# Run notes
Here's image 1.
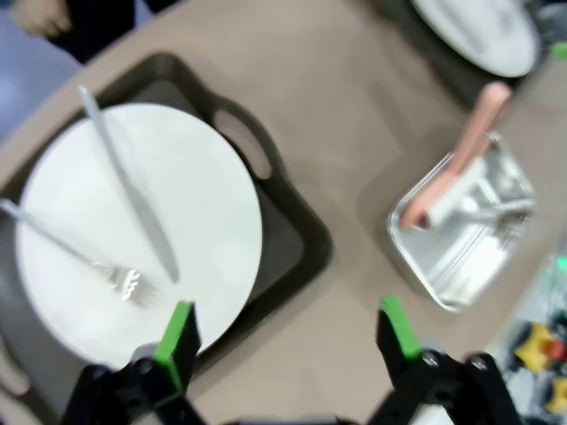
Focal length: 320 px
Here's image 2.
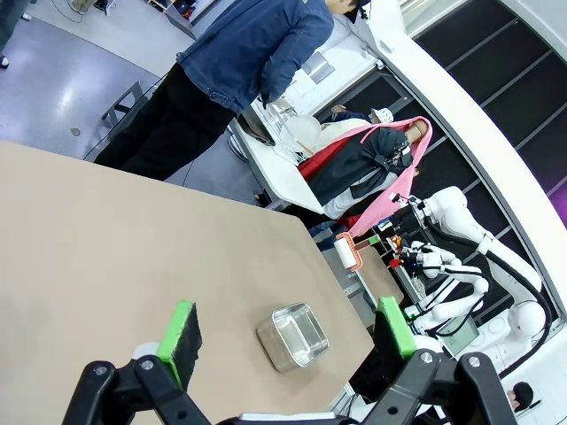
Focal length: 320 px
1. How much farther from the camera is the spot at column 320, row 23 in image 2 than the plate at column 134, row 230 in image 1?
64.0cm.
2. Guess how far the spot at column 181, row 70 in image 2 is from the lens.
108.0cm.
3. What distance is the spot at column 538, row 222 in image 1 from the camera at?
36.5cm.
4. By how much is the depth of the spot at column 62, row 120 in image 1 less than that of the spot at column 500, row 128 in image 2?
311.7cm.
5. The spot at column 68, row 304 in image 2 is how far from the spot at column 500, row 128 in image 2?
455.3cm.
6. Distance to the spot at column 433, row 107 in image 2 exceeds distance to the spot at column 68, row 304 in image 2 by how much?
360.0cm.
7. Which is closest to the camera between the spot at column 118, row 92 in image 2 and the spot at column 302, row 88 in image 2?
The spot at column 118, row 92 in image 2.
